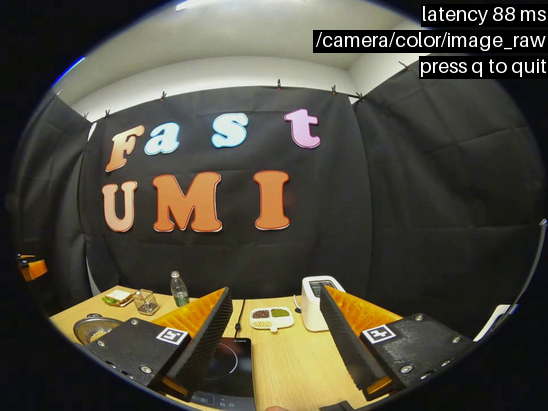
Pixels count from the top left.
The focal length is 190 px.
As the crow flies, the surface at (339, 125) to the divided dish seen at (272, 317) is 1196mm.
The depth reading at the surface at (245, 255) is 870mm.
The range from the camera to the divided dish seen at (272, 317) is 571mm.
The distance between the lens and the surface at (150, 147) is 817mm.
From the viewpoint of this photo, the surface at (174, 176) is 824mm away.
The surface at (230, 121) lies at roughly 883mm from the camera.
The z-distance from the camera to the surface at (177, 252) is 810mm.
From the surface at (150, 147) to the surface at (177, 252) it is 674mm.
